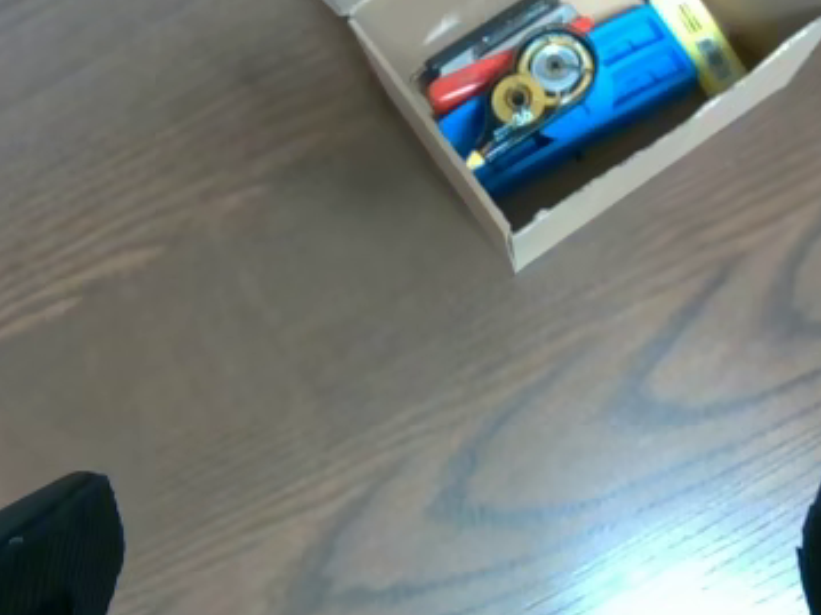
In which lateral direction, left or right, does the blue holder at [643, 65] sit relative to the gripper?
right
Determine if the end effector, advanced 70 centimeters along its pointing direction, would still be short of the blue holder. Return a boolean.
false
